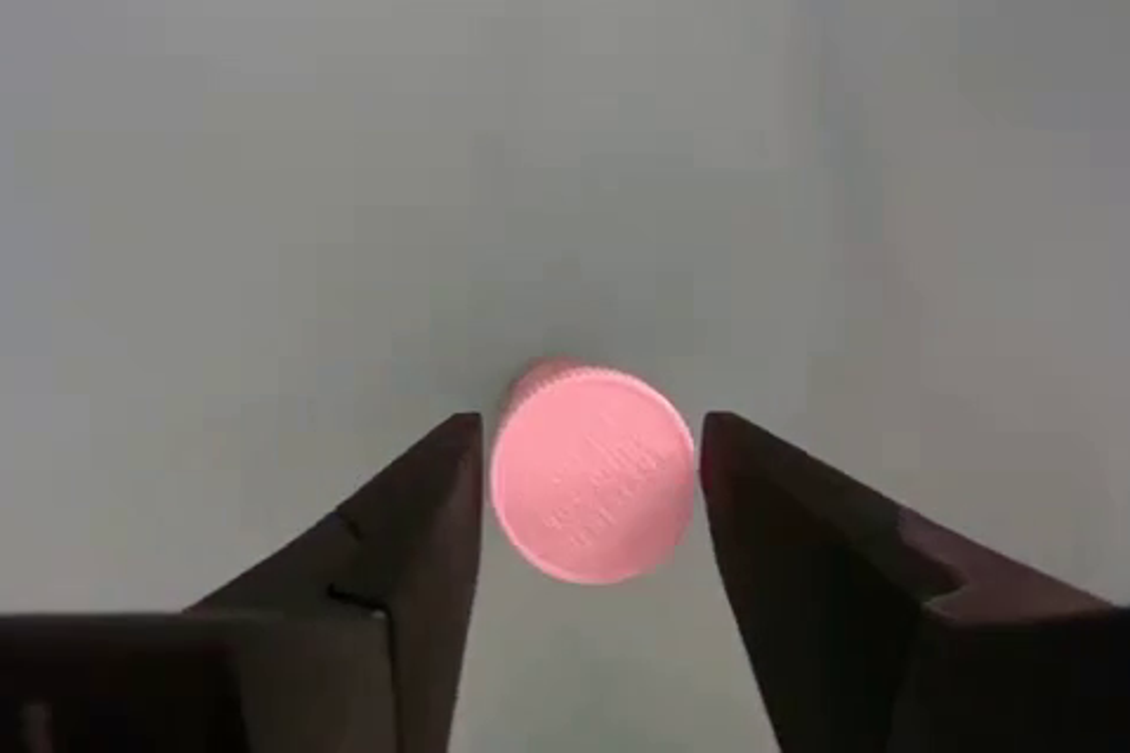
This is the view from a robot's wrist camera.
Does the pink bottle at (590, 470) surpass 5cm in width? No
What's the camera depth reading for the pink bottle at (590, 470) in centimetres? Number only. 9.5
